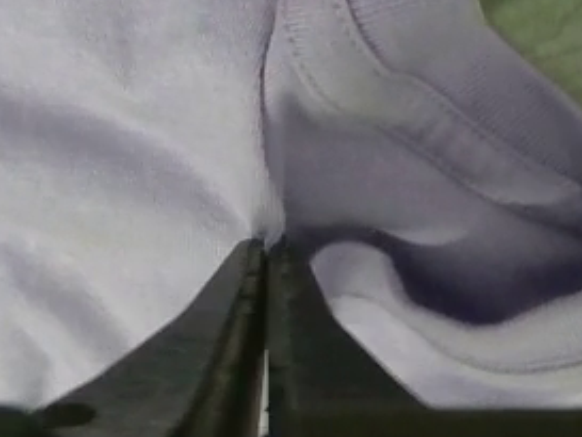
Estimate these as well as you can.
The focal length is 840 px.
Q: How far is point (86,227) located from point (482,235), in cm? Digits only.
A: 7.8
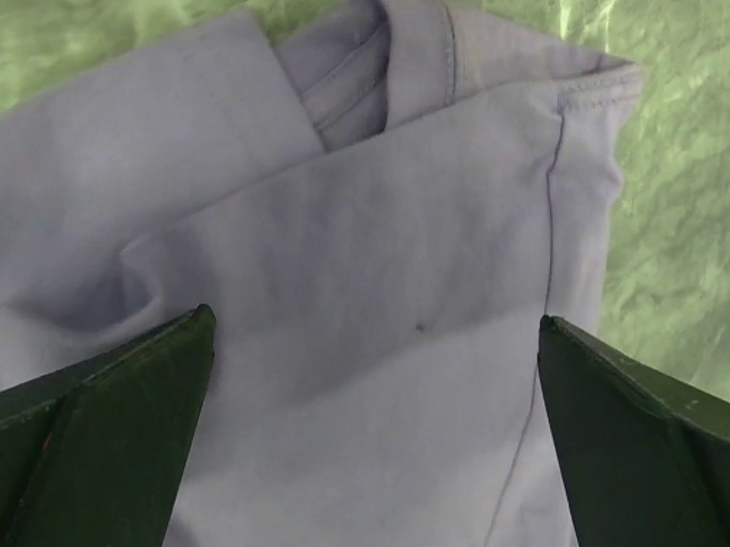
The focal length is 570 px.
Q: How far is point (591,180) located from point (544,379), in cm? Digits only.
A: 7.1
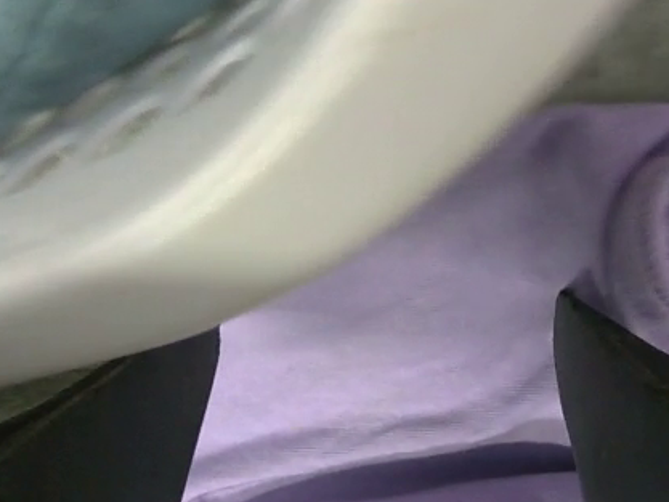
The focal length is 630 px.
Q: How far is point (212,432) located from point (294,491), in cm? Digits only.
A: 3.1
